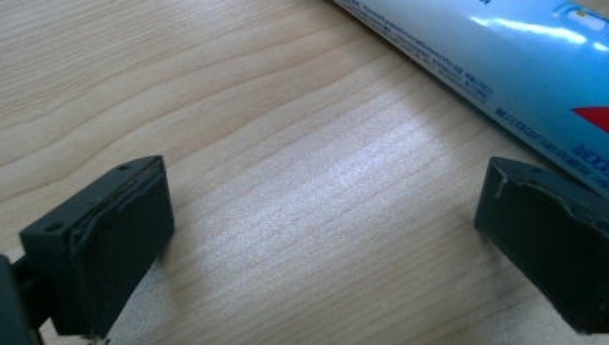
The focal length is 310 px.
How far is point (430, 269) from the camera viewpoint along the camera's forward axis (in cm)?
9.5

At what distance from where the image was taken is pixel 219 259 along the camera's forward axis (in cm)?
9.5

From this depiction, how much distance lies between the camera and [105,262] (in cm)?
6.1

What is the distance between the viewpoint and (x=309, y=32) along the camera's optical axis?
0.422 ft

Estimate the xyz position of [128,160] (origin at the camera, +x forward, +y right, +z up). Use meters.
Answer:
(0.106, -0.060, 0.004)

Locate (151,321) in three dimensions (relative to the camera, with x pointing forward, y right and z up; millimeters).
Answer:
(88, -44, -42)

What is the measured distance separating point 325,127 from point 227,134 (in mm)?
35

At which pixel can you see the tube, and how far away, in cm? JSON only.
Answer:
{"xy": [517, 65], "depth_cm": 9.2}

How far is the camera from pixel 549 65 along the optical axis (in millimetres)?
88

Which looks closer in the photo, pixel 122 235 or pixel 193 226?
pixel 122 235

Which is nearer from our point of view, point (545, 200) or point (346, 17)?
point (545, 200)

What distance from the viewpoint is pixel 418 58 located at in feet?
0.374

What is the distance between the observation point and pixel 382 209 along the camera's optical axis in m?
0.101

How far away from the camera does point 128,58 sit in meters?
0.122

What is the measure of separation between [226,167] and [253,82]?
0.117 feet

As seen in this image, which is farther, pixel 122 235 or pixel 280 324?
pixel 280 324

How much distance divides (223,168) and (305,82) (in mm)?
45

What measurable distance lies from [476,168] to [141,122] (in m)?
0.119
